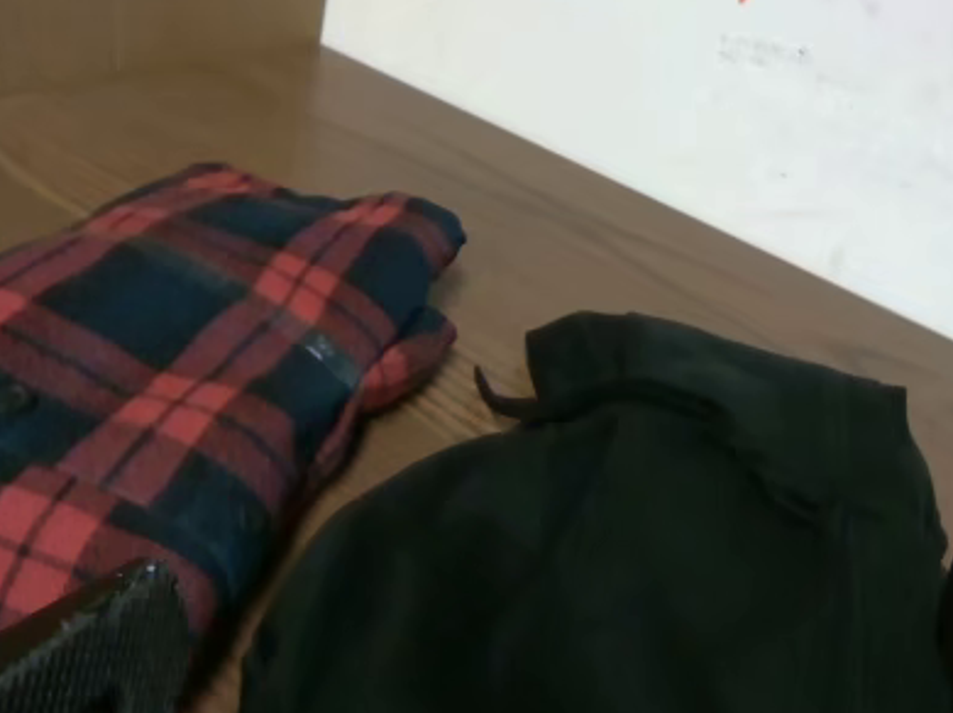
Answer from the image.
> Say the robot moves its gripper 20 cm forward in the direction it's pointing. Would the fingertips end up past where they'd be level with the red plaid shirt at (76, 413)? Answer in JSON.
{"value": true}
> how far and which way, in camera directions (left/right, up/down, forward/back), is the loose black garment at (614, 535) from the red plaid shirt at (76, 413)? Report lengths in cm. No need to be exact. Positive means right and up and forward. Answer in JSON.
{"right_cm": 16, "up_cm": -4, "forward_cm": 2}
